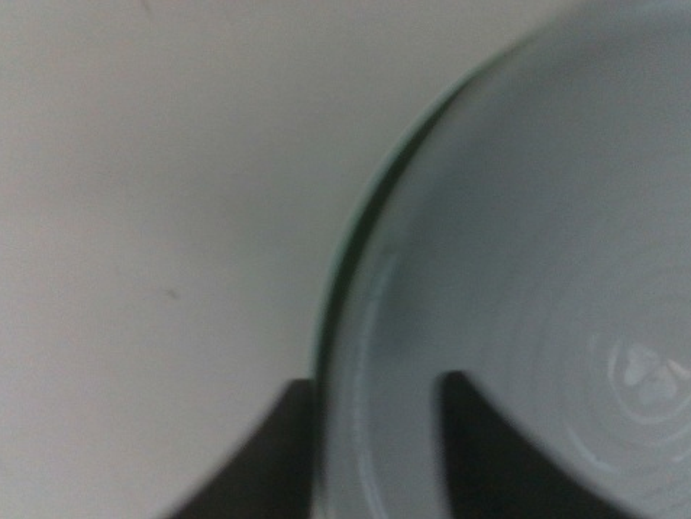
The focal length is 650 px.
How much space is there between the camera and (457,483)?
3.96 inches

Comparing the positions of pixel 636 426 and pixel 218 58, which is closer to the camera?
pixel 218 58

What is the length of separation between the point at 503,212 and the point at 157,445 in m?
0.099

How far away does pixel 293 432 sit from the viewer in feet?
0.312

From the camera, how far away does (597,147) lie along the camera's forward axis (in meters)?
0.170

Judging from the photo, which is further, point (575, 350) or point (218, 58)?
point (575, 350)

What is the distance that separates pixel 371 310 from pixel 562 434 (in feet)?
0.206

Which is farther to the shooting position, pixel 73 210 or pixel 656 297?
pixel 656 297

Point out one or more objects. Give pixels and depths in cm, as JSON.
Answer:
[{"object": "top bowl", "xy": [626, 216], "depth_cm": 17.4}]

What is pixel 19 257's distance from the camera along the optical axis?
0.464ft

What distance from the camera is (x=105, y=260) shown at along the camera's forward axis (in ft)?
0.476

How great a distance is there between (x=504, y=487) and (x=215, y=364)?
0.087 m

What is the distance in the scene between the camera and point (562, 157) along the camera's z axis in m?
0.168

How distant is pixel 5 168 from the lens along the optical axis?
14.0 centimetres

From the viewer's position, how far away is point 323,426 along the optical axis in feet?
0.507

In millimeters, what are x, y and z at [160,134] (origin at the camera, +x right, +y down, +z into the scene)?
(-41, -28, 147)

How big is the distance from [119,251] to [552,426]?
4.54 inches

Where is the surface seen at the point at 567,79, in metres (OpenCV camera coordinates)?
(0.056, -0.046, 0.166)
